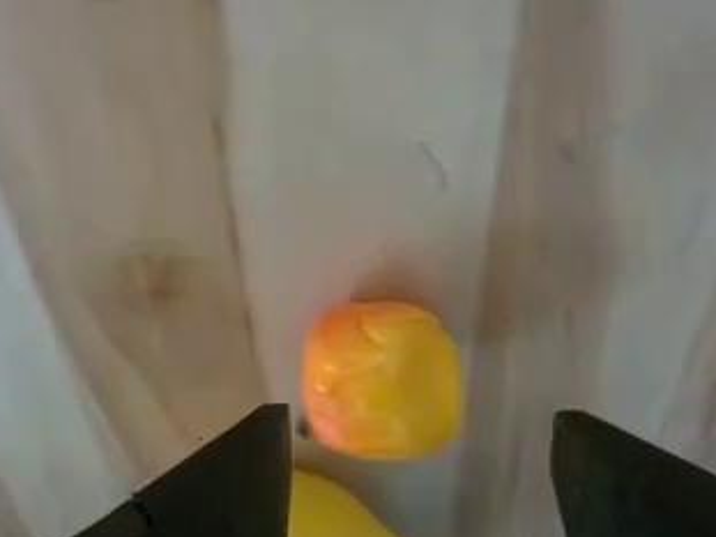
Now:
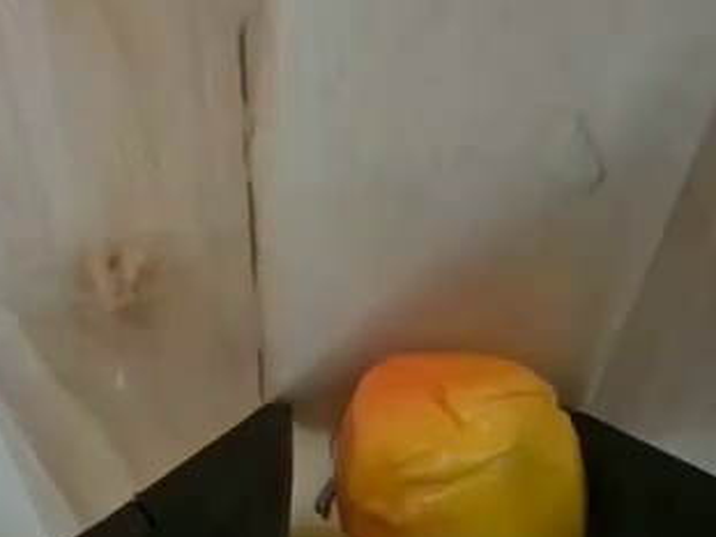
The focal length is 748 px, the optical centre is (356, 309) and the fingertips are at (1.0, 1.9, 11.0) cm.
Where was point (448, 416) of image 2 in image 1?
[363, 337]
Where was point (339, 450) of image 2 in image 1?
[302, 377]
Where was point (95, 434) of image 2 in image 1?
[140, 384]
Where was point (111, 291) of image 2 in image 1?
[144, 277]
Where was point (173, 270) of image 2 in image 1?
[184, 262]
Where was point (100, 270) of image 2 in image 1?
[136, 264]
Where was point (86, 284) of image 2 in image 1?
[127, 274]
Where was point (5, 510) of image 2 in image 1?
[77, 452]
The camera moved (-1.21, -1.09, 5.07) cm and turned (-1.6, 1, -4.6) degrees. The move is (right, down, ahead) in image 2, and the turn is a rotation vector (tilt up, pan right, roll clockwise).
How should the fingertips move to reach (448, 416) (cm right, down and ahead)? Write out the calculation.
In image 1: (363, 337)
Lens distortion: small
With the camera's turn undone = (363, 337) rotated by (1.6, -1, 4.6) degrees = (349, 316)
Parallax in y = 316 - 416 = -100 px
Pixels from centre = 316 - 309 = 7 px
Depth = (focal length · move down - pixels from centre · move ahead) / parallax = (748 · (-1.09) - 7 · 5.07) / (-100) = (-815.32 - 35.49) / (-100) = -850.81 / (-100) = 8.5 cm
Right of the camera = (x - centre x) · depth / focal length = (448 - 356) · 8.5 / 748 = 1.0 cm
Down from the camera = (y - centre y) · depth / focal length = (416 - 309) · 8.5 / 748 = 1.2 cm
From the fingertips = (right, down, depth) - fingertips = (1.0, 1.2, 8.5) - (1.0, 1.9, 11.0) = (0.0, -0.7, -2.5) cm
Would closing now pinch that exact spot? maybe
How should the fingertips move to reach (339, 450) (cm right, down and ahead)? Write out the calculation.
In image 1: (302, 377)
Lens distortion: small
With the camera's turn undone = (302, 377) rotated by (1.6, -1, 4.6) degrees = (285, 351)
Parallax in y = 351 - 450 = -99 px
Pixels from centre = 351 - 309 = 42 px
Depth = (focal length · move down - pixels from centre · move ahead) / parallax = (748 · (-1.09) - 42 · 5.07) / (-99) = (-815.32 - 212.94) / (-99) = -1028.26 / (-99) = 10.4 cm
Right of the camera = (x - centre x) · depth / focal length = (339 - 356) · 10.4 / 748 = -0.2 cm
Down from the camera = (y - centre y) · depth / focal length = (450 - 309) · 10.4 / 748 = 2.0 cm
From the fingertips = (right, down, depth) - fingertips = (-0.2, 2.0, 10.4) - (1.0, 1.9, 11.0) = (-1.2, 0.1, -0.6) cm
Would closing now pinch that exact spot? yes
